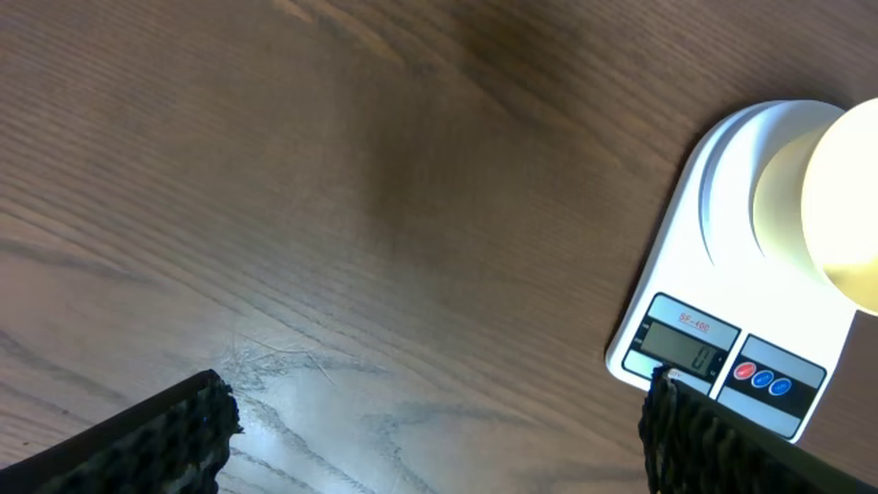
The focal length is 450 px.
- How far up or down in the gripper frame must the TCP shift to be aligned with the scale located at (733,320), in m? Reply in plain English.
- You'd move 0.098 metres down.
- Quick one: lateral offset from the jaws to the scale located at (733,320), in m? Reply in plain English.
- For the scale: 0.191 metres right.
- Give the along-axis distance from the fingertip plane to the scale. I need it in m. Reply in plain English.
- Estimated 0.169 metres.
